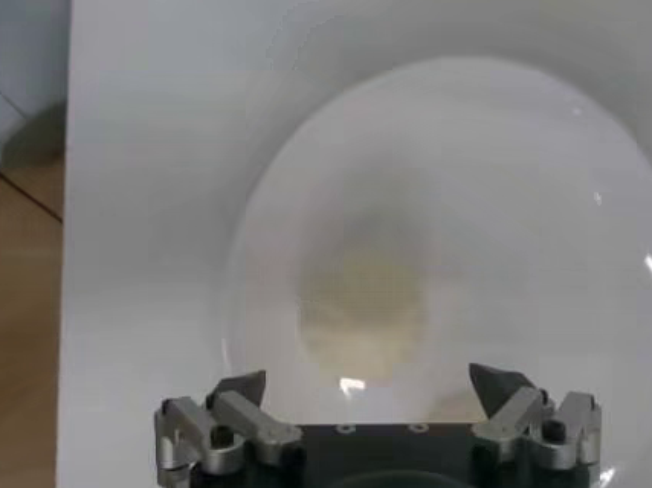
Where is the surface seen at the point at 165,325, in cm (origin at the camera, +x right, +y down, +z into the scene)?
(-9.6, 4.9, 30.3)

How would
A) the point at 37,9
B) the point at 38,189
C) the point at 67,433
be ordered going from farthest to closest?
the point at 38,189, the point at 37,9, the point at 67,433

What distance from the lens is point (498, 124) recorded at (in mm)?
315

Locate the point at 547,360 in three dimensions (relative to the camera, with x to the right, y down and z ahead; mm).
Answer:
(153, 80, 337)

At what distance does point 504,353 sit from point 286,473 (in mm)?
230

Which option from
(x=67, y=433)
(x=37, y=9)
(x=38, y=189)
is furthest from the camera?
(x=38, y=189)

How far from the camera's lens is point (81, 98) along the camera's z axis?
295 millimetres

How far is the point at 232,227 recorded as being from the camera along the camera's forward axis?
30.8 cm

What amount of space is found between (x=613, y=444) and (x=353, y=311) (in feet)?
0.71

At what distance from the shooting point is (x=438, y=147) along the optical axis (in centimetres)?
31.4

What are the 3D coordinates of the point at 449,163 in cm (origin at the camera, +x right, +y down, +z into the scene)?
(7.9, -5.1, 31.8)

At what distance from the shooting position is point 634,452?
346 mm

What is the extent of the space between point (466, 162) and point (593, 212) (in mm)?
96

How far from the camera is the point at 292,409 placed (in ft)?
1.00

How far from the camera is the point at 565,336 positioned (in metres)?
0.34

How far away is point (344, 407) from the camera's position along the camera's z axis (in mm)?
314

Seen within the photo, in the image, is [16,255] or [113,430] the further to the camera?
[16,255]

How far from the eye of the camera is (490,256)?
1.076ft

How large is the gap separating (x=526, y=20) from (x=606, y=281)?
0.18m

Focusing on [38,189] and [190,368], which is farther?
[38,189]

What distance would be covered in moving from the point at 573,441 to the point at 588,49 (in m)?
0.29

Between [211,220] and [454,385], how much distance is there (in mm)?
189
